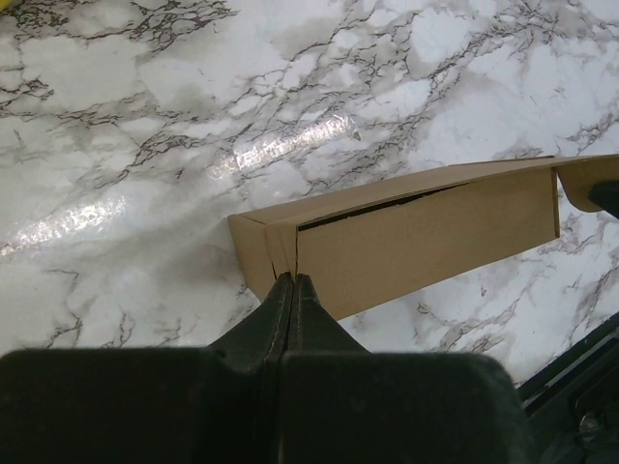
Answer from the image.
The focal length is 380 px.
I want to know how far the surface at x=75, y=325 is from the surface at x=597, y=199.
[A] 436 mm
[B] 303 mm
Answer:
B
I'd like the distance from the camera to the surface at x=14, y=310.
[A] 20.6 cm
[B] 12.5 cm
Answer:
A
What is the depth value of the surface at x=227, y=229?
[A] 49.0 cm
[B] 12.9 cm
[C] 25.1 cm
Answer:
C
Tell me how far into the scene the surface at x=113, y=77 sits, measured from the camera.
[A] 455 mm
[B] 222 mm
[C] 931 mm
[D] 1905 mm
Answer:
B
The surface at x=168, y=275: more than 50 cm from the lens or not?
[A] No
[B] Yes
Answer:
A
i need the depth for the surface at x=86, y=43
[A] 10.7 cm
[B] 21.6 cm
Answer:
B
